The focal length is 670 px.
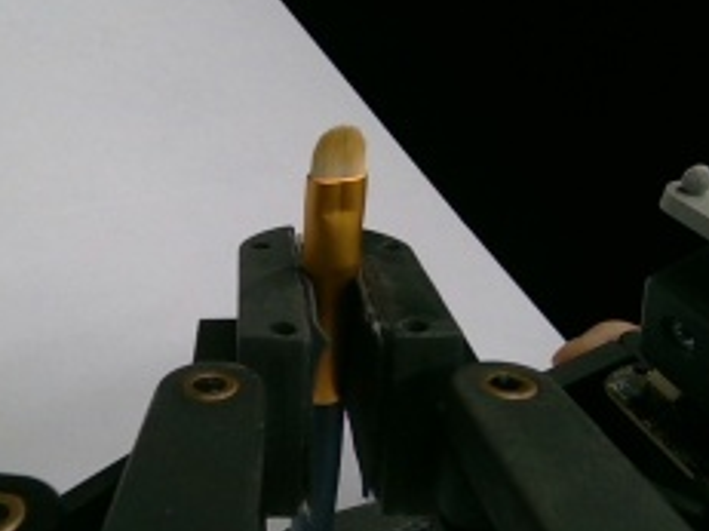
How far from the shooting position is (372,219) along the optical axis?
40.9 cm

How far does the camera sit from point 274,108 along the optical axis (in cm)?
40.9

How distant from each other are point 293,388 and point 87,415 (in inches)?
5.24

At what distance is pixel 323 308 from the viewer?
102 mm

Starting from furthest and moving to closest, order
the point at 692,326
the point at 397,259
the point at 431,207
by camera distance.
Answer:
the point at 431,207 → the point at 692,326 → the point at 397,259

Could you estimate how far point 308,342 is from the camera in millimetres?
82

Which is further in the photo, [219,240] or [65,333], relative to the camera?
[219,240]

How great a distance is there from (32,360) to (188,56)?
0.234 m

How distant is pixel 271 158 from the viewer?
0.365 m

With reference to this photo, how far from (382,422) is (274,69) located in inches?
15.61

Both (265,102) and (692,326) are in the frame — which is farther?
(265,102)

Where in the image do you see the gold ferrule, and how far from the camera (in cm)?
[336, 228], 9.9 cm

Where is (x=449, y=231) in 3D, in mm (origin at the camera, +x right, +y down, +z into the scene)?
(66, -24, 487)

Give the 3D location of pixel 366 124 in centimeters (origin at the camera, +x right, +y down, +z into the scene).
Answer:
(0.8, -10.4, 50.2)

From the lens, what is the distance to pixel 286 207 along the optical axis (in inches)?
13.61

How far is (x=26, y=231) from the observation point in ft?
0.703

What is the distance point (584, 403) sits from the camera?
0.181 meters

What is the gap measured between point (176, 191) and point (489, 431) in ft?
0.797
